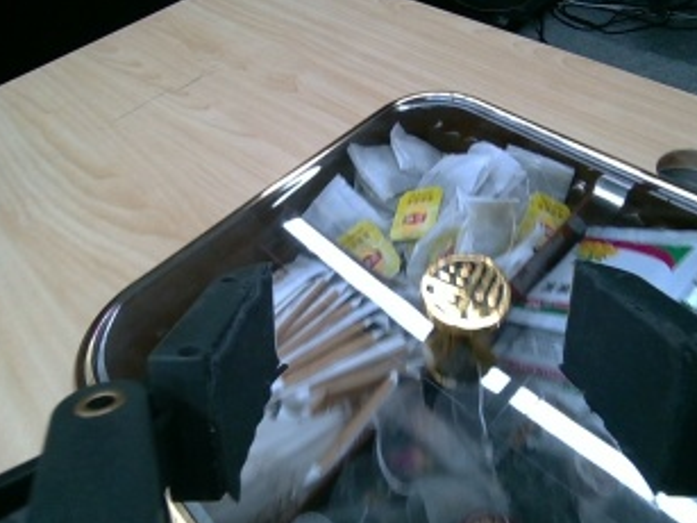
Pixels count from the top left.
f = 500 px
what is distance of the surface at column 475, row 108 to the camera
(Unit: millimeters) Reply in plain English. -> The camera is 287 millimetres from the surface at column 475, row 108.
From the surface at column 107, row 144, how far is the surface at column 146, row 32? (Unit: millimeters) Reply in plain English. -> It comes to 189 millimetres.
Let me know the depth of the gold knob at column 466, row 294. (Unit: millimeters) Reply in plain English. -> 187 millimetres, roughly.
